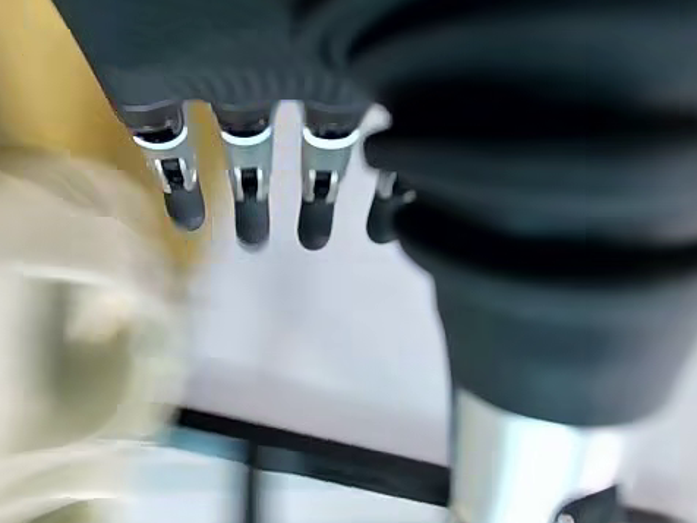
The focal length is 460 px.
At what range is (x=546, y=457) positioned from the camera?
7.6cm

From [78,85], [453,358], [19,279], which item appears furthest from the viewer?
[78,85]

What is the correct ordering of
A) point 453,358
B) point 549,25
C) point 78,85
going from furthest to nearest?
point 78,85, point 453,358, point 549,25

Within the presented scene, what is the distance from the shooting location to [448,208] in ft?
0.176

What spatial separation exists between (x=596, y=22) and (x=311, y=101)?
4.0 cm

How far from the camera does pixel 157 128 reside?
0.125m

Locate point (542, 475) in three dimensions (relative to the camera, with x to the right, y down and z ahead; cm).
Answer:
(3.4, 3.8, 7.9)

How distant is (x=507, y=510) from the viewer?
0.282 ft

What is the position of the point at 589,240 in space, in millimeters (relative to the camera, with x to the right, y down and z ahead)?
(24, -2, 48)

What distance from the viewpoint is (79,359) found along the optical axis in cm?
13.2

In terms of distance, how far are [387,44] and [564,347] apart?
0.110 ft

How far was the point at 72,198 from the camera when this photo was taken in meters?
0.139

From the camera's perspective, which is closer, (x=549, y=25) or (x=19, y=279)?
(x=549, y=25)

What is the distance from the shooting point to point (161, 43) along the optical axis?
5.9 cm

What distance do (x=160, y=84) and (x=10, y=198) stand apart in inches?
3.77

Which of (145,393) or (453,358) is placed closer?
(453,358)

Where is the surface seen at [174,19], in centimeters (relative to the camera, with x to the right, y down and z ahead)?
(-2.1, -2.8, 5.6)

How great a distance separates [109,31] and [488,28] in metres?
0.044

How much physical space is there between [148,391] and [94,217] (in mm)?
58

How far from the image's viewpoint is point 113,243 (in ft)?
0.461

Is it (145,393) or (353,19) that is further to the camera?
(145,393)

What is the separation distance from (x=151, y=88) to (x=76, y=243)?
8.8 cm

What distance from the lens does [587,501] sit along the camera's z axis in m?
0.086
